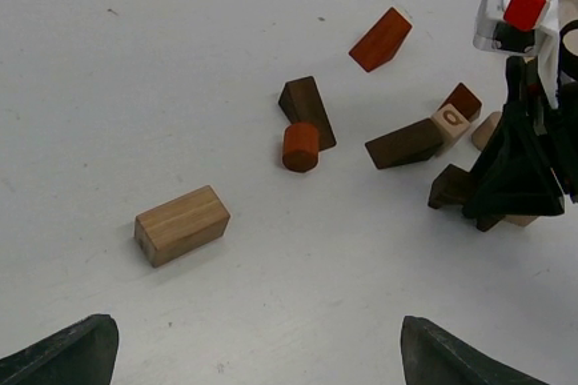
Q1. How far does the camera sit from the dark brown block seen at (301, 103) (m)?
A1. around 0.449 metres

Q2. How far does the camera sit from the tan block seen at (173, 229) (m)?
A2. around 0.353 metres

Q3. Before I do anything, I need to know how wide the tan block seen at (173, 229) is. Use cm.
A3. around 3.6 centimetres

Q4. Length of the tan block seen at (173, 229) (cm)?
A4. around 6.3 centimetres

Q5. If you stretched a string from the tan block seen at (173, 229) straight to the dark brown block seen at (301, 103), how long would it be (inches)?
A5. around 6.9 inches

